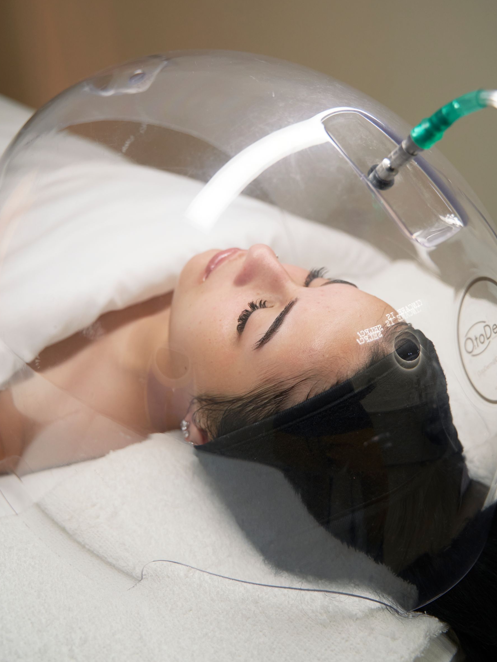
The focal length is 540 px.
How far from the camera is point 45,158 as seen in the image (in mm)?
727

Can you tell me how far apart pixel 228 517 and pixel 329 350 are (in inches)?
8.9

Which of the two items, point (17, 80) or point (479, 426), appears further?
point (17, 80)

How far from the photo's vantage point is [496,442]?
65cm

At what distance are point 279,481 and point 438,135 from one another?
0.41m

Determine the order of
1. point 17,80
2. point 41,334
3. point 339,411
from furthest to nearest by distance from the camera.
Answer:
point 17,80 > point 41,334 > point 339,411

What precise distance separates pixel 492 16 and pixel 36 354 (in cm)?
117

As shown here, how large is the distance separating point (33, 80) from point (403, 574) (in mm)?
2365

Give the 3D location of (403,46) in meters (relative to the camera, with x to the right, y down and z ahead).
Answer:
(0.39, -0.71, 1.34)

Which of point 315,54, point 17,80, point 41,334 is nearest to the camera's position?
point 41,334

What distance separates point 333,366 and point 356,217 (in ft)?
0.75

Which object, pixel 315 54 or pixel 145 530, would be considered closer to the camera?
pixel 145 530

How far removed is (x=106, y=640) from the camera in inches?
23.8

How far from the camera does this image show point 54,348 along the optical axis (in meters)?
0.64

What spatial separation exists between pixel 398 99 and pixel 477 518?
1.12m

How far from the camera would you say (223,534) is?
615 mm

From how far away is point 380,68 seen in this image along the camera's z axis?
1409 millimetres

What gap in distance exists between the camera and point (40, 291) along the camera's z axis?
67 cm

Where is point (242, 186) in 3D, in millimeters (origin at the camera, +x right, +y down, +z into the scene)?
(-7, -167, 620)

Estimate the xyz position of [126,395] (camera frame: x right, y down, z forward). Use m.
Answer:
(-0.14, 0.07, 0.61)

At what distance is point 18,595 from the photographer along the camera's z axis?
62 centimetres

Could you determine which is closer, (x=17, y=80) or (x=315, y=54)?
(x=315, y=54)

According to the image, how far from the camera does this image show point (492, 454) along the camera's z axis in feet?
2.15
